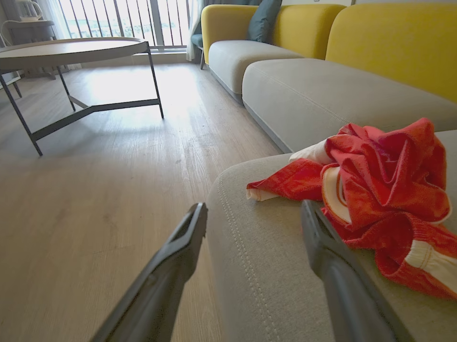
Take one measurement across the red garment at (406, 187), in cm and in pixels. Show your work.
Actual size ~ 13.7 cm
Edge pixels: (371, 248), (436, 138)
Size in the image = sqrt((436 - 371)**2 + (248 - 138)**2) = 128 px
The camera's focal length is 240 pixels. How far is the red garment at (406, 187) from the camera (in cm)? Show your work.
Distance = focal length * actual size / size in the image = 240 * 13.7 / 128 = 25.7 cm
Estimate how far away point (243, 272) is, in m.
0.29
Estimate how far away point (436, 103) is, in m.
0.74
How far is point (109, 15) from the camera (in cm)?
291.9
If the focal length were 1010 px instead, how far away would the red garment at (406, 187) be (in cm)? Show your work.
Distance = focal length * actual size / size in the image = 1010 * 13.7 / 128 = 108.1 cm
